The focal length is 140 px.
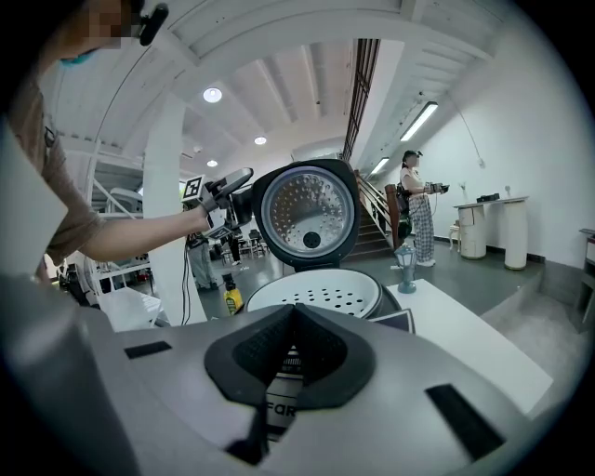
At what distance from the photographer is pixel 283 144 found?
6653 mm

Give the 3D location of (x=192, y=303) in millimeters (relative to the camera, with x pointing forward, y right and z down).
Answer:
(965, -881, 580)

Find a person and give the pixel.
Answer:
(417, 206)

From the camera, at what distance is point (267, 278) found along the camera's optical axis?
272.5 cm

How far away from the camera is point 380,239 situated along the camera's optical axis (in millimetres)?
2622

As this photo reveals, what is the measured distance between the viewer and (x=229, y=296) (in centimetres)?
43.6

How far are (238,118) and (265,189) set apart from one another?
7401mm

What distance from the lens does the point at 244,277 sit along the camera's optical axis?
3.030 meters

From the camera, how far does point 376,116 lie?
172.4 cm

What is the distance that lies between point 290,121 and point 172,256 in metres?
8.022

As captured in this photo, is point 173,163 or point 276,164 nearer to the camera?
point 173,163

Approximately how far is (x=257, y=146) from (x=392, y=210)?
24.723 ft

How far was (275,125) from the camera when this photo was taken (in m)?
6.150

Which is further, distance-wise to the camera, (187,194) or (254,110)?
(254,110)

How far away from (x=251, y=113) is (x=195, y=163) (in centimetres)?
419.0

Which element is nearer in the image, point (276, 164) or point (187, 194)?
point (187, 194)

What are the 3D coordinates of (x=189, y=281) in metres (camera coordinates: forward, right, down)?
(0.976, -0.898, 0.384)

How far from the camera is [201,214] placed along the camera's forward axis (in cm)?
29.0
